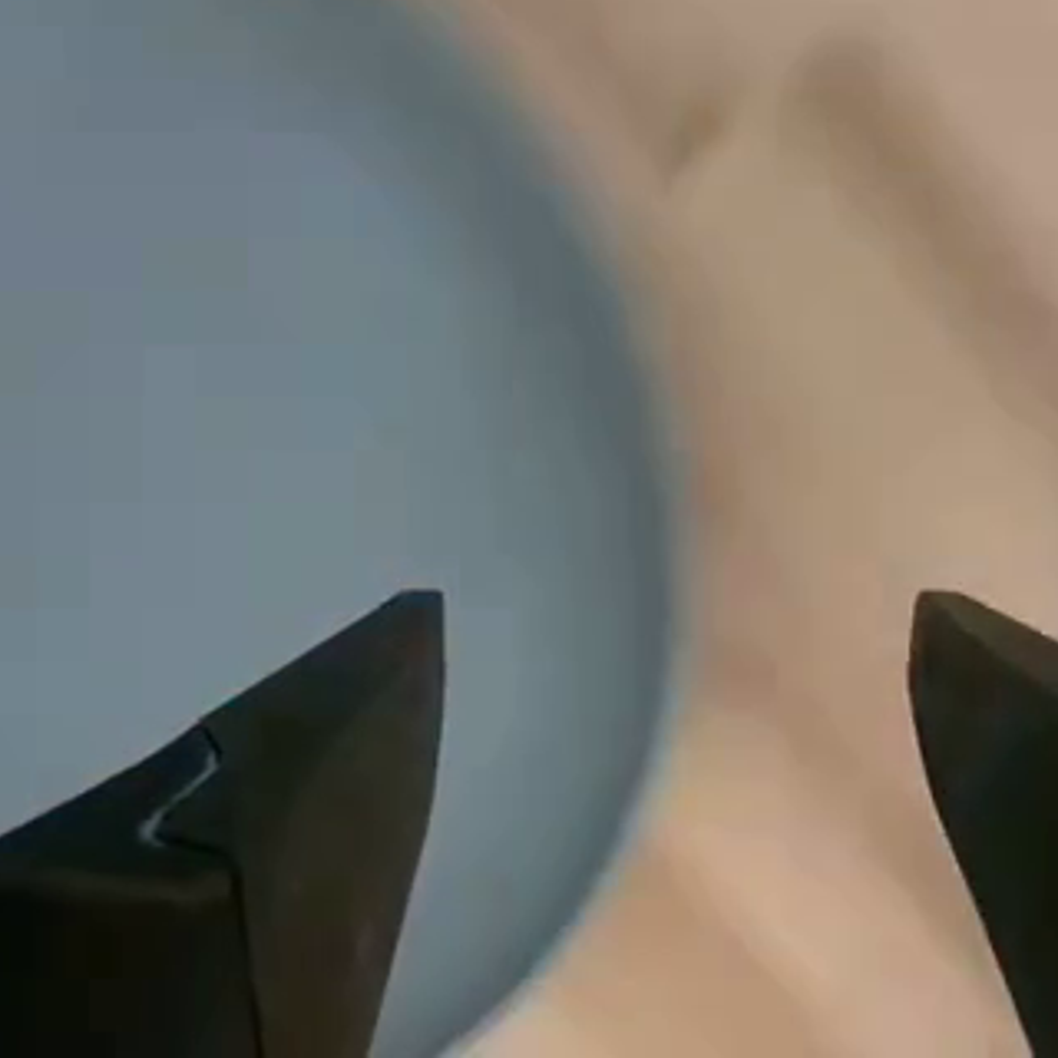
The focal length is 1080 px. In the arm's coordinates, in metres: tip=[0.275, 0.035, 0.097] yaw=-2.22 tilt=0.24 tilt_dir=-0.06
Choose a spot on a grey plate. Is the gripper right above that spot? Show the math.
Grey plate: pixel (100, 352)
Spot straight below the gripper: (741, 460)
Offset right in the picture ≈ -0.133 m
Offset up in the picture ≈ 0.021 m
Picture right, in the arm's axes = (cos(yaw), sin(yaw)) = (cos(-2.22), sin(-2.22)) = (-0.605, -0.797)
Picture up, in the arm's axes = (-sin(yaw), cos(yaw)) = (0.797, -0.605)
Move = offset right · picture right + offset up · picture up = -0.133 · (-0.605, -0.797) + 0.021 · (0.797, -0.605) = (0.097, 0.093) m
New position = tip + move = (0.275, 0.035) + (0.097, 0.093) = (0.372, 0.128) m
Length of the move = √(0.097² + 0.093²) = 0.134 m
Lined up (within 0.02 m)? 0.134 ≥ 0.02, so no
